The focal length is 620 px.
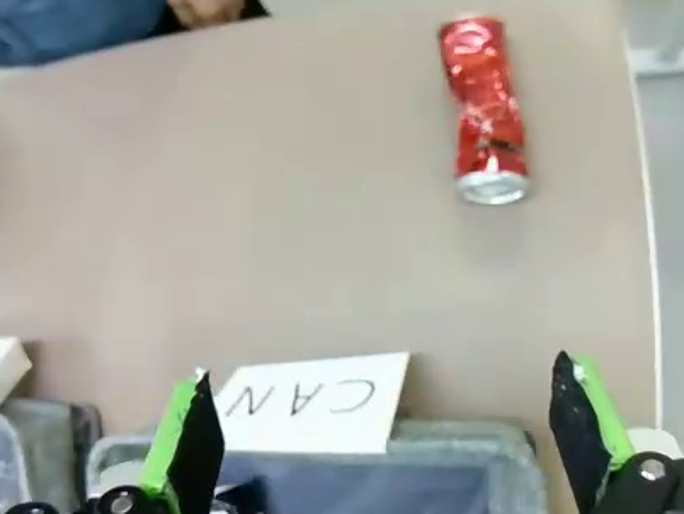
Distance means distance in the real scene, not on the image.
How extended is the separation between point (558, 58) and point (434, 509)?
1.136 ft

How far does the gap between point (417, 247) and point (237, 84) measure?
21.0 centimetres

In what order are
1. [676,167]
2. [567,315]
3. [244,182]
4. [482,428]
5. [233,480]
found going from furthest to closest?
[676,167] > [244,182] > [233,480] > [567,315] > [482,428]

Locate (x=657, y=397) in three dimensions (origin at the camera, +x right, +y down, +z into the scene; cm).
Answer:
(21.6, 9.8, 38.2)

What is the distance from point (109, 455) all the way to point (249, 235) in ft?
0.651

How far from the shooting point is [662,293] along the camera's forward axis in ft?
3.934

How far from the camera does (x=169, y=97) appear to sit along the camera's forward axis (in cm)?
52.5

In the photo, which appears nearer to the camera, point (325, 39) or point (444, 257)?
point (444, 257)

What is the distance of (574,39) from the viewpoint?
43.9cm

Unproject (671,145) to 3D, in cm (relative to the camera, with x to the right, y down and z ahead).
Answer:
(73.7, -24.6, 123.9)

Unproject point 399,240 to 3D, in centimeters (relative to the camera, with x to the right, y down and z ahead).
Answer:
(4.1, -1.2, 45.0)

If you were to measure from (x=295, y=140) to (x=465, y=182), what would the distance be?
14.9 cm

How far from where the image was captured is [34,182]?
0.551m

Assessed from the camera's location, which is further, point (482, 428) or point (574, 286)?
point (574, 286)

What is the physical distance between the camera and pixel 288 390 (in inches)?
15.46

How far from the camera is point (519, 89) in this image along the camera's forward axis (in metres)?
0.444

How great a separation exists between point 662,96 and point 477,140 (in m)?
1.112

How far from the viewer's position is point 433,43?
46.9 centimetres

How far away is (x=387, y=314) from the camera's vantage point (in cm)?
44.3

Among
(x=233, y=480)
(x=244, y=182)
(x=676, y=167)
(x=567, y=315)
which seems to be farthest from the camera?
(x=676, y=167)

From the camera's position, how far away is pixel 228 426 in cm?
36.8

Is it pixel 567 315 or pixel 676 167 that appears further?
pixel 676 167

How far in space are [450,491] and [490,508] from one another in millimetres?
31
